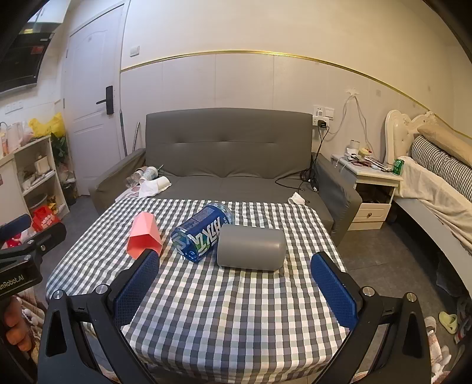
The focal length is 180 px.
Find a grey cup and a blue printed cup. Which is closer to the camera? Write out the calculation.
Grey cup: at (251, 248), depth ≈ 25.9 cm
Blue printed cup: at (202, 233), depth ≈ 28.5 cm
Depths: 25.9 < 28.5
Answer: grey cup
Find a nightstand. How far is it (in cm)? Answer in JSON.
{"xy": [375, 189], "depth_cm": 109.8}
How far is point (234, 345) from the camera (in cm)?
17.1
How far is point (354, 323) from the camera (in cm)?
5.0
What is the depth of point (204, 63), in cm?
98.1
